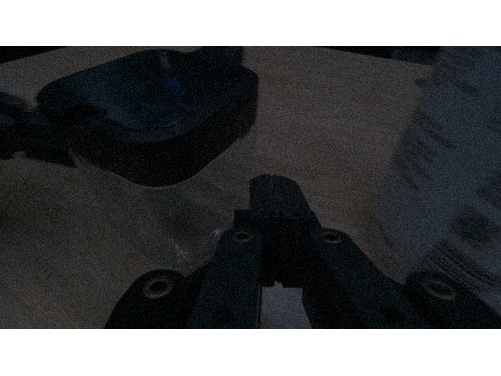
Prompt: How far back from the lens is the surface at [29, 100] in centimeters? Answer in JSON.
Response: {"answer_cm": 28.3}

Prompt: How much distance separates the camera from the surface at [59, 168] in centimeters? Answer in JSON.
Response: {"answer_cm": 20.0}

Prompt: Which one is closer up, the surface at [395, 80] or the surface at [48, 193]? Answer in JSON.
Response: {"answer": "surface at [48, 193]"}

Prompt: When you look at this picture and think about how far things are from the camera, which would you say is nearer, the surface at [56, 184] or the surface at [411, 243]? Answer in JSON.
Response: {"answer": "surface at [411, 243]"}

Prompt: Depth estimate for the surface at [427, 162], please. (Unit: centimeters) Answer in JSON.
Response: {"answer_cm": 10.5}

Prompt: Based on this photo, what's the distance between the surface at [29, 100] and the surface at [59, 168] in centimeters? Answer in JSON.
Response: {"answer_cm": 15.1}

